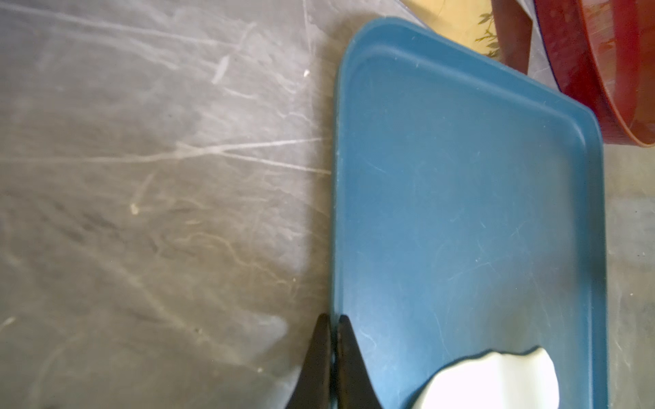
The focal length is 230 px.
From the hand's current position, the blue tray near (461, 177) is to the right.
The approach-axis offset between the TCP and the blue tray near (461, 177) is 2.4 in.
To face the blue tray near (461, 177) head-on, the arm should shift in its camera frame up.
